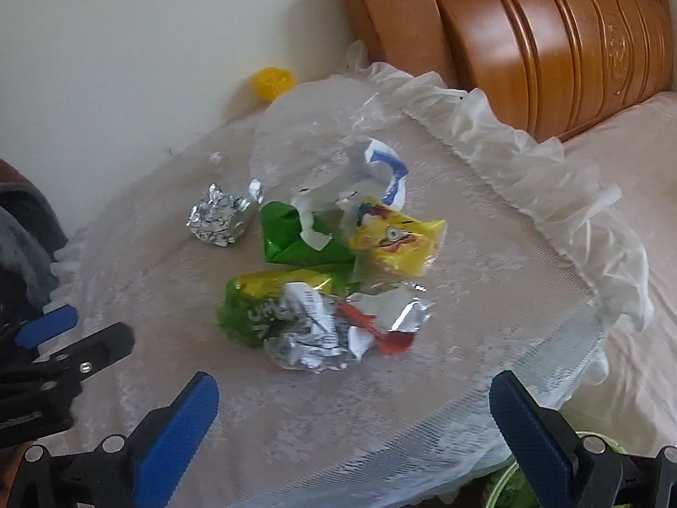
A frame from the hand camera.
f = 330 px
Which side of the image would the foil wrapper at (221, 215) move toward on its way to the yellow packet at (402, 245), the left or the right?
right
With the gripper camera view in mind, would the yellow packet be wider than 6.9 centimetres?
no
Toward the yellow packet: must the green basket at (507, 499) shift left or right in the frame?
left
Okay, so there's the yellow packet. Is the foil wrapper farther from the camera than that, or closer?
farther
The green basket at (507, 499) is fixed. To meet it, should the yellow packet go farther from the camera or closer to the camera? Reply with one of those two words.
farther
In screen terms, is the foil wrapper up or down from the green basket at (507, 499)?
up
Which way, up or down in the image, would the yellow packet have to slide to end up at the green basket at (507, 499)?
down
